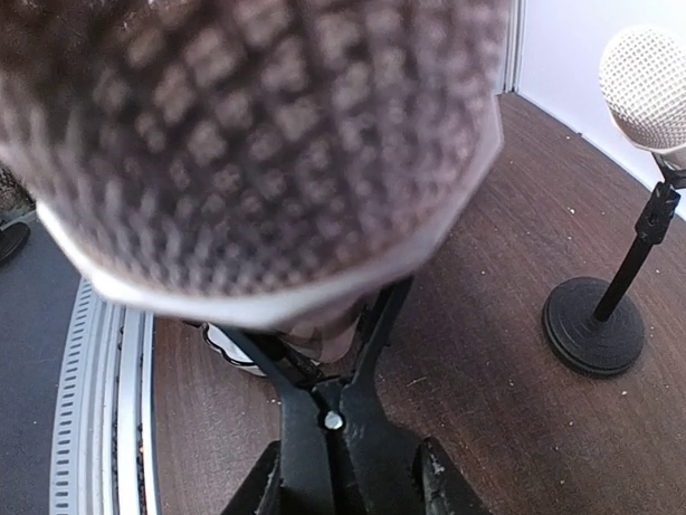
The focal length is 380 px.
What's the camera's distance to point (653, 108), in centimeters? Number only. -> 9.2
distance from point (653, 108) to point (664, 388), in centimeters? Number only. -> 30.7
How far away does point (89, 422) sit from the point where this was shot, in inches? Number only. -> 11.7
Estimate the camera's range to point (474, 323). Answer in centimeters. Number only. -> 34.0
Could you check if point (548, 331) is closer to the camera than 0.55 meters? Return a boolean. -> True
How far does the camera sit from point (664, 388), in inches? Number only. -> 9.9
